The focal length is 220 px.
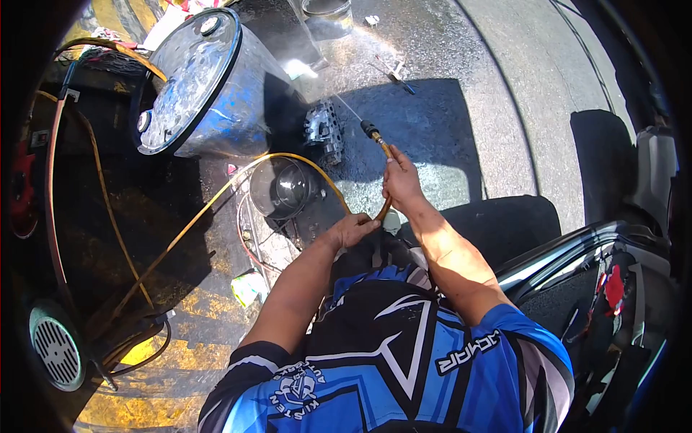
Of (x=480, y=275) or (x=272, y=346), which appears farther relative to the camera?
(x=480, y=275)

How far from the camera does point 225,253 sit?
1256 millimetres

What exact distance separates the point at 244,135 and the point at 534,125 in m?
1.869

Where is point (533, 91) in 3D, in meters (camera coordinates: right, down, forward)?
(1.509, -1.089, 1.043)

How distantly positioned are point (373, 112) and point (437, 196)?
65.0 centimetres

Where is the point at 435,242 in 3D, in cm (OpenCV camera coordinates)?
(16.3, 2.9, 38.4)

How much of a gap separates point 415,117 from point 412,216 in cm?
106.7

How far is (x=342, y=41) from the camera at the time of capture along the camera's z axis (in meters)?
1.196

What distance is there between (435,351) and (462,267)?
0.195m

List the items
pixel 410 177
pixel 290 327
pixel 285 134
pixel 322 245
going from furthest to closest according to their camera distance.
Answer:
pixel 285 134, pixel 322 245, pixel 410 177, pixel 290 327

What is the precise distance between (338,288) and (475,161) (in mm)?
1228

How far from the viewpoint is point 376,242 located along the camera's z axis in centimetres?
128.5

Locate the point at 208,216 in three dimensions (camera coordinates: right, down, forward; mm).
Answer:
(-820, -57, 1134)

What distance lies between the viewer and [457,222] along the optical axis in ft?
4.261

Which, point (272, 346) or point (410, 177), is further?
point (410, 177)

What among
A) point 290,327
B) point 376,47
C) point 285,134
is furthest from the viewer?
point 376,47

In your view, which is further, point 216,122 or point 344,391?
point 216,122

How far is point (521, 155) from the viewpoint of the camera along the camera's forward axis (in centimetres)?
113.8

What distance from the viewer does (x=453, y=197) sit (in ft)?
4.116

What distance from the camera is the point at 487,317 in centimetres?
24.5

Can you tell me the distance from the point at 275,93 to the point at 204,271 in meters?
0.970

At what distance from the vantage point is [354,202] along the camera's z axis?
1.336m

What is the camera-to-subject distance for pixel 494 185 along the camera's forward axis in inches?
47.13
